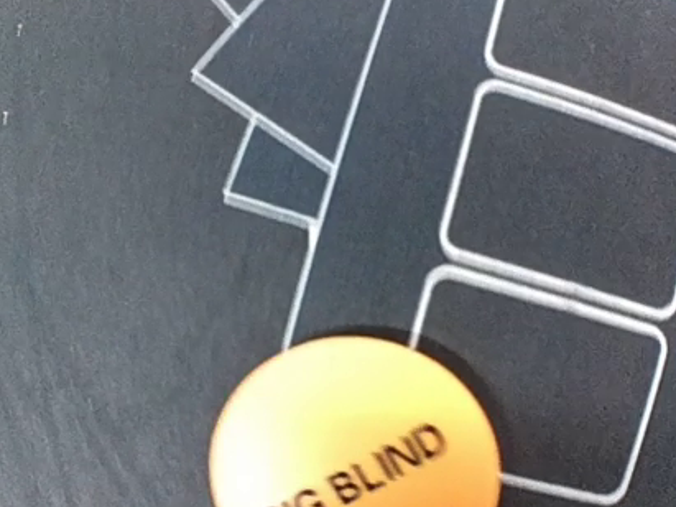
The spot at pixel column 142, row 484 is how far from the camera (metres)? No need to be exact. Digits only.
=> 0.10
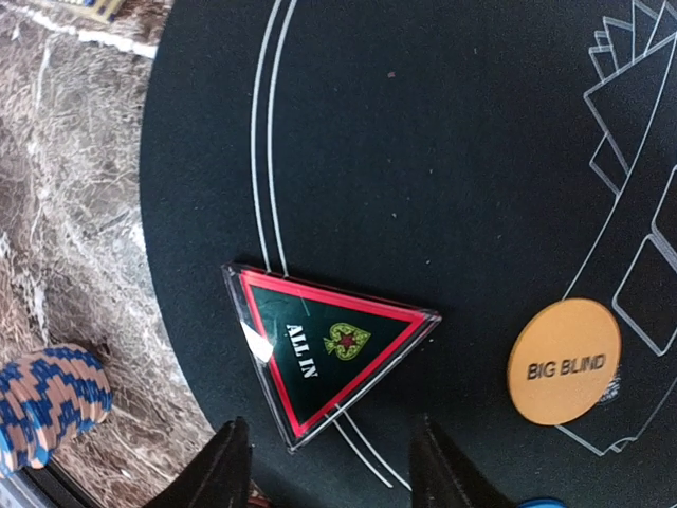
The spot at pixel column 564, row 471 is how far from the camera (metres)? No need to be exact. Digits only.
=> 0.11
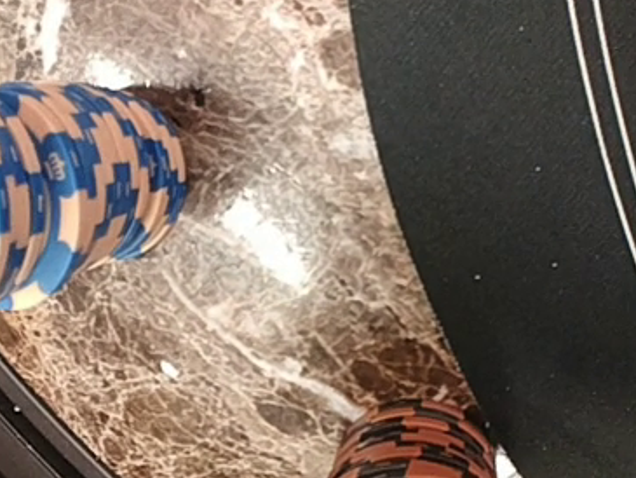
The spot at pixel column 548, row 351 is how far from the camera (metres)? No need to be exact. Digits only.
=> 0.12
